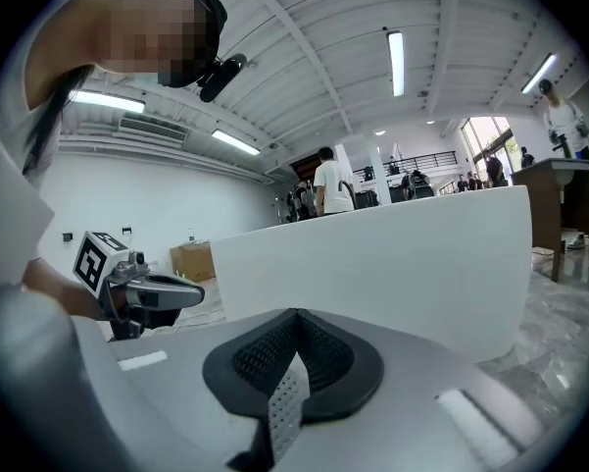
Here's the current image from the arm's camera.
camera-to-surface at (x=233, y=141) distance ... 2.41m
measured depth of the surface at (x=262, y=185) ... 4.86m
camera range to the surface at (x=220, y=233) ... 3.46m
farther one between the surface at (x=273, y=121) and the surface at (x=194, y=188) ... the surface at (x=194, y=188)
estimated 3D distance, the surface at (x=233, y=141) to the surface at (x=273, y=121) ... 0.89m
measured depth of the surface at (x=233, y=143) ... 2.47m
